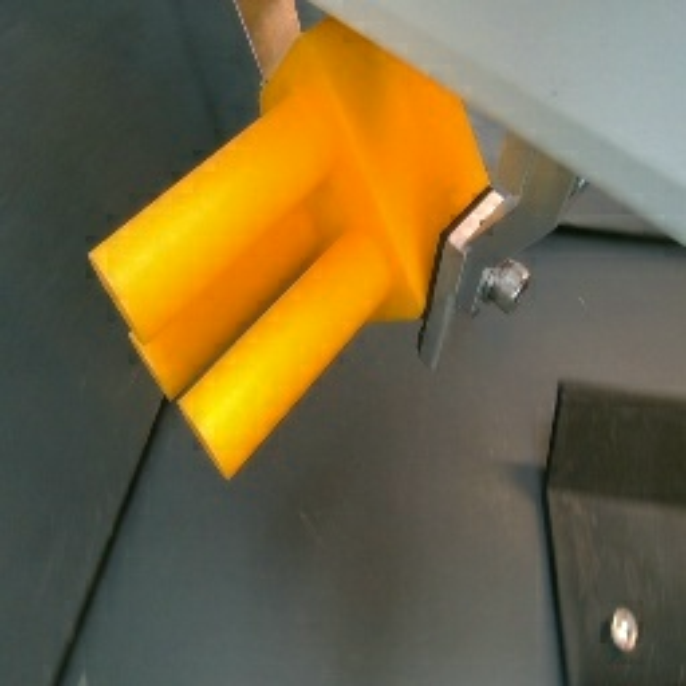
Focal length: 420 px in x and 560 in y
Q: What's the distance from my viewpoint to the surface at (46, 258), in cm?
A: 20.3 cm
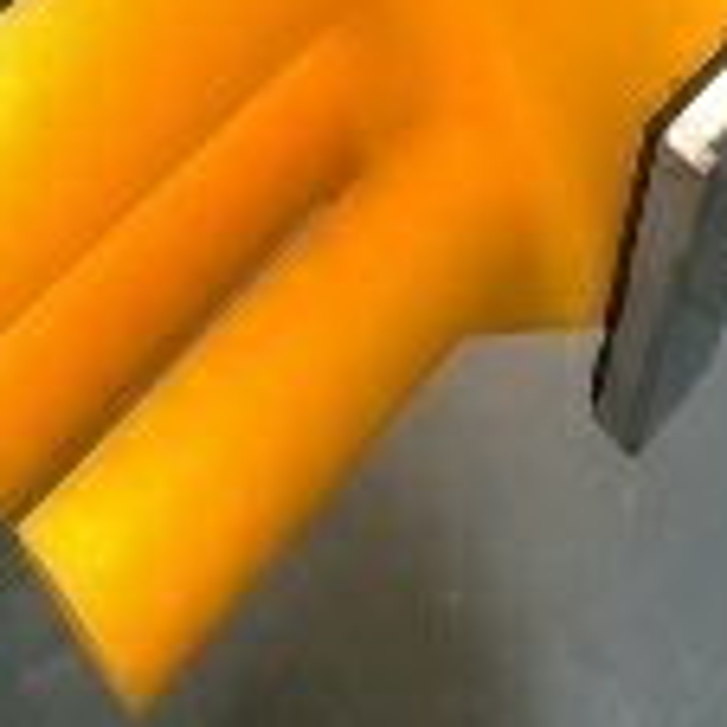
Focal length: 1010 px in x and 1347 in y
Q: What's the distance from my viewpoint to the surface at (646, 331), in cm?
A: 12.3 cm
